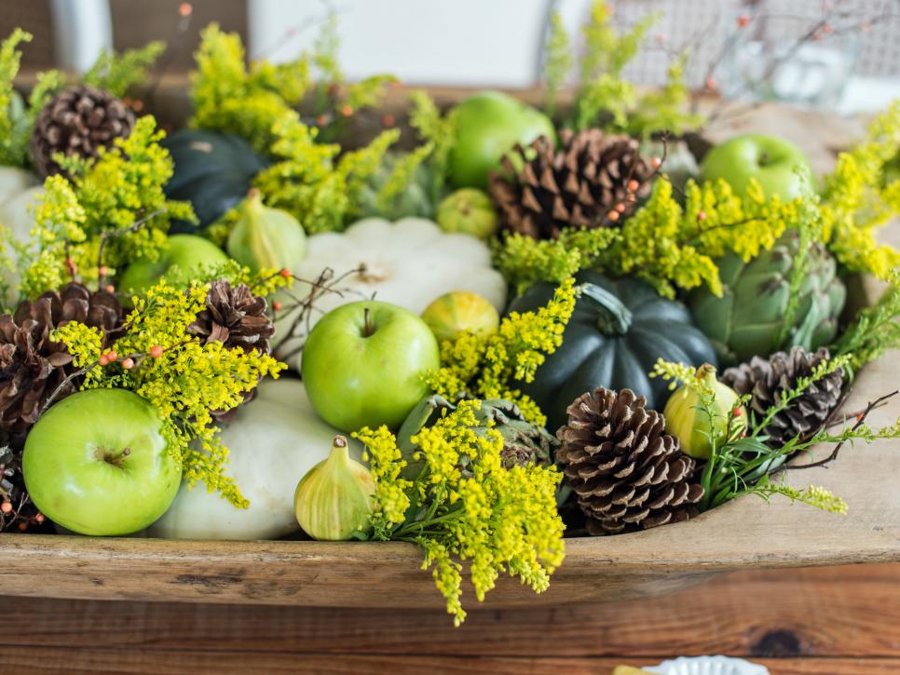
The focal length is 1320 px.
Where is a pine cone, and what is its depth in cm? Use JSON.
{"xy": [570, 182], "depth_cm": 82.4}
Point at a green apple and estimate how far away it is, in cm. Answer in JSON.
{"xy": [101, 464], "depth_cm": 63.6}
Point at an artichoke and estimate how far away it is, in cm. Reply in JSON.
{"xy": [503, 420], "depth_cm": 68.1}
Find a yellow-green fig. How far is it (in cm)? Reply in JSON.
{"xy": [334, 496], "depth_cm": 63.7}
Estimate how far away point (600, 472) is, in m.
0.661
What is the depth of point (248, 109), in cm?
89.5
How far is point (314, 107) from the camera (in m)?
0.959
